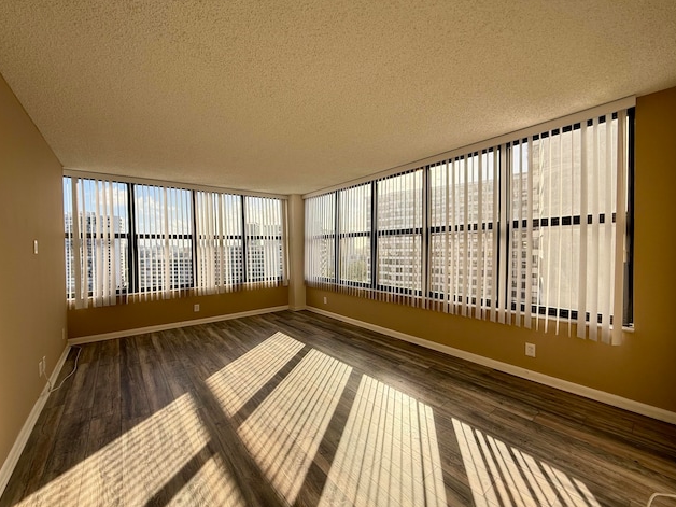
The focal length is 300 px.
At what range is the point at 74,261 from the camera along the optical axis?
4.23 meters

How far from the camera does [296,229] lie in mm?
6494

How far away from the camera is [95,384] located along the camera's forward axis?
303cm

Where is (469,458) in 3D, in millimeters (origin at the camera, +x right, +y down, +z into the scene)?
(855, 1325, 1932)

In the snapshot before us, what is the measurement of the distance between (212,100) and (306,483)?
2724 millimetres

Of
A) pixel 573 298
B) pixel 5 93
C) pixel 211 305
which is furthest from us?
pixel 211 305

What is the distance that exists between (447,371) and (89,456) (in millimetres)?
3096

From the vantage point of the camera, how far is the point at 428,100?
237 cm

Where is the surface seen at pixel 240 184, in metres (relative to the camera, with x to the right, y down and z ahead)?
(-1.73, -1.23, 5.30)

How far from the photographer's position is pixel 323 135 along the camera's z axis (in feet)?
10.1

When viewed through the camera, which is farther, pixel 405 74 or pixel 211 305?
pixel 211 305

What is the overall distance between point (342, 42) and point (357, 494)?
2.53m

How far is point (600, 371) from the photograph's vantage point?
259 centimetres

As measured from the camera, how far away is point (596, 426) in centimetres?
225

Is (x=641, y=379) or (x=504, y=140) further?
(x=504, y=140)

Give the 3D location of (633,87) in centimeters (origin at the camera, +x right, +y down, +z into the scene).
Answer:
(222, -124, 223)

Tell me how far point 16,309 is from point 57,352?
1741 mm

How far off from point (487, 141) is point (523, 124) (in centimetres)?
44

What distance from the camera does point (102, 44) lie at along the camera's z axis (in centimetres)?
169

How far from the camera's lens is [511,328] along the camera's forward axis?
3.16 meters

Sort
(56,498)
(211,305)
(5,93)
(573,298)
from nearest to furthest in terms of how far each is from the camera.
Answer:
(56,498), (5,93), (573,298), (211,305)

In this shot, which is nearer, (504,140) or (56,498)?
(56,498)

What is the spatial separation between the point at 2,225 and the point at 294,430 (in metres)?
2.42
